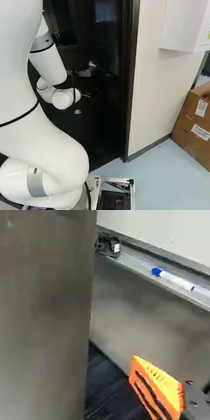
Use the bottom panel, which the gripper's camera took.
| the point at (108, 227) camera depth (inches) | 29.7 |
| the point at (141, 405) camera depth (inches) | 41.4 |
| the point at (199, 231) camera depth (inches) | 22.3 |
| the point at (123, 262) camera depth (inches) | 27.4 |
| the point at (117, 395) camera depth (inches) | 42.1 |
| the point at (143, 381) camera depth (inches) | 6.9 |
